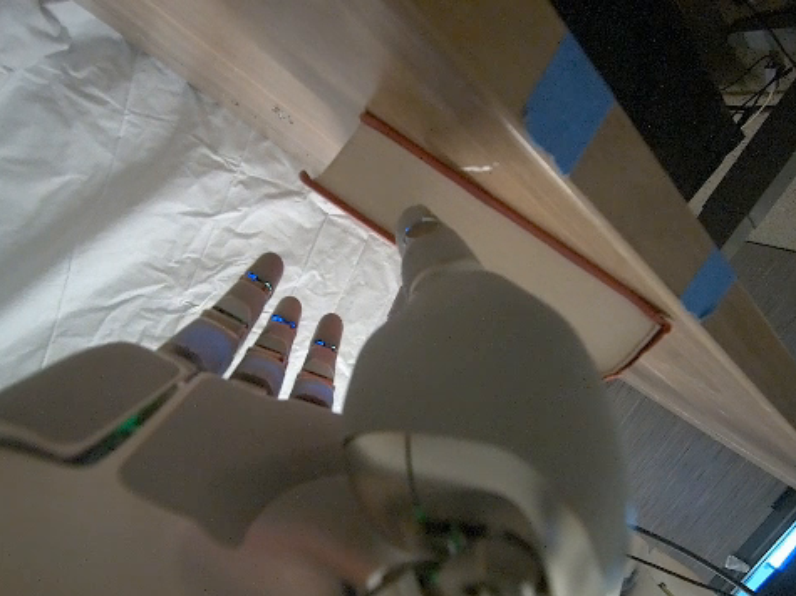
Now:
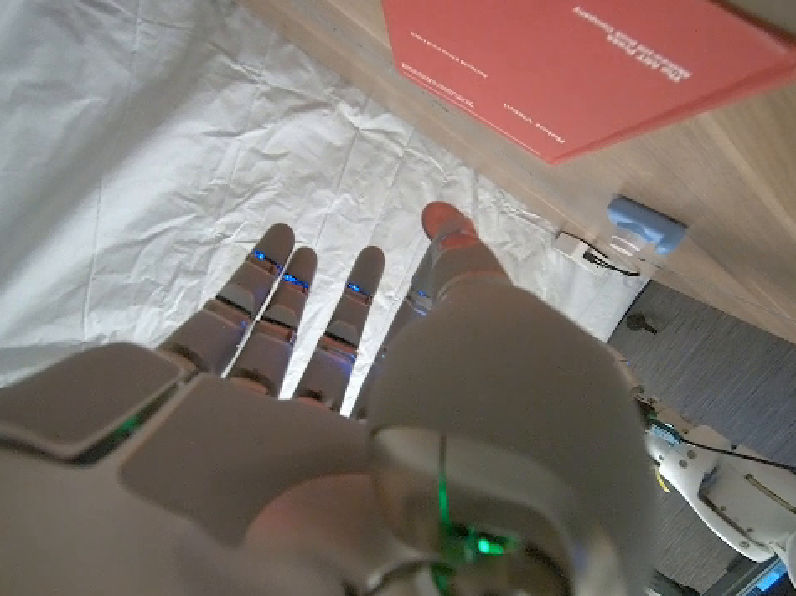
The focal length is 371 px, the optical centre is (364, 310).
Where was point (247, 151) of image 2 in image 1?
[221, 230]
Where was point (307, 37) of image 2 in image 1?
[283, 145]
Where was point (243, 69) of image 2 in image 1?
[223, 160]
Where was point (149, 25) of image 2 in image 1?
[136, 117]
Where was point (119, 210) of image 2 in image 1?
[88, 277]
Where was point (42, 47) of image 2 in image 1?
[28, 129]
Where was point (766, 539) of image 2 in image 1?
out of view
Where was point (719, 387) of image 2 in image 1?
[654, 448]
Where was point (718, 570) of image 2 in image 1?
out of view
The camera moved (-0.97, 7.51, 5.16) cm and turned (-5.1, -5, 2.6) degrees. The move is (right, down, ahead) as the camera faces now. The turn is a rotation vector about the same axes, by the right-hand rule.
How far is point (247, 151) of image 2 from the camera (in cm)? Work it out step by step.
Match in image 1: (221, 230)
Lens distortion: small, but non-square pixels can throw off triangulation
Estimated depth ≈ 71.6 cm
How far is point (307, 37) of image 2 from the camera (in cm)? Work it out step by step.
Match in image 1: (283, 145)
Lens distortion: small, but non-square pixels can throw off triangulation
Estimated depth ≈ 57.5 cm
